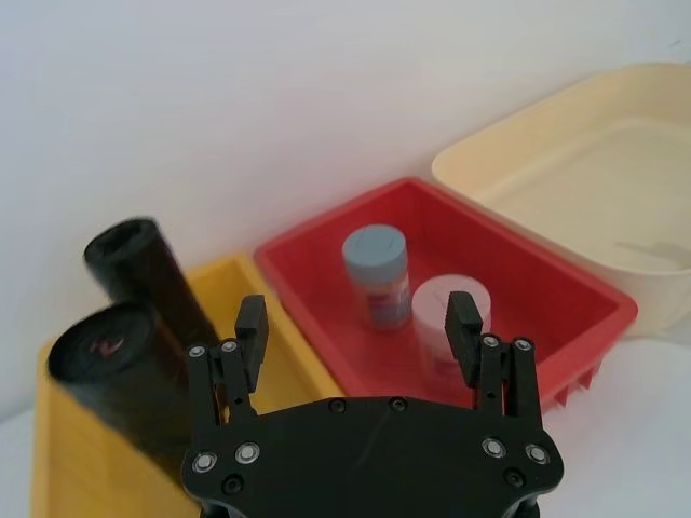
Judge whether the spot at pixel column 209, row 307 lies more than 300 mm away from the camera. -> yes
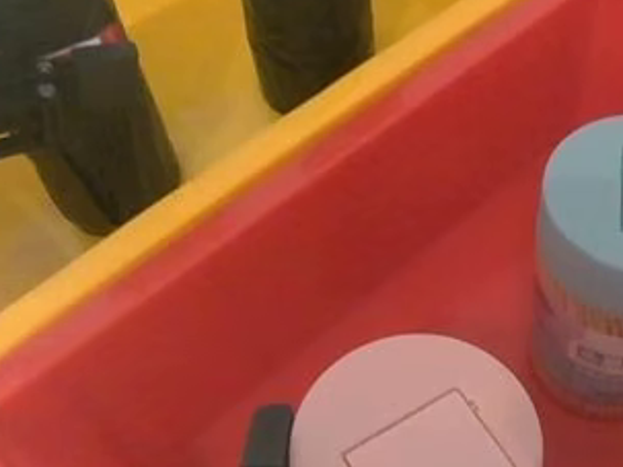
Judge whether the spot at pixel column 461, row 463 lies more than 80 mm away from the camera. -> yes
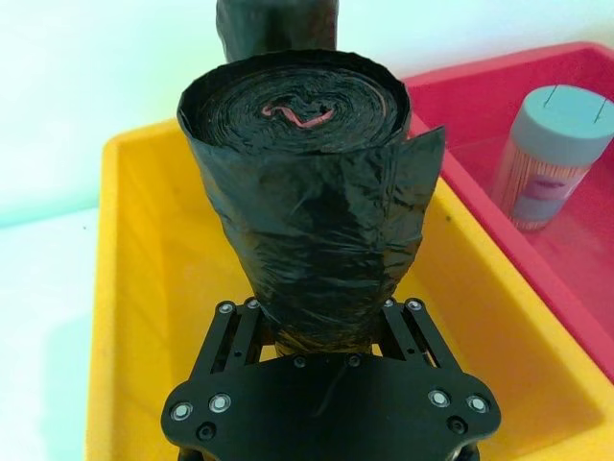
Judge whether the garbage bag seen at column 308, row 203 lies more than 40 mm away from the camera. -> yes
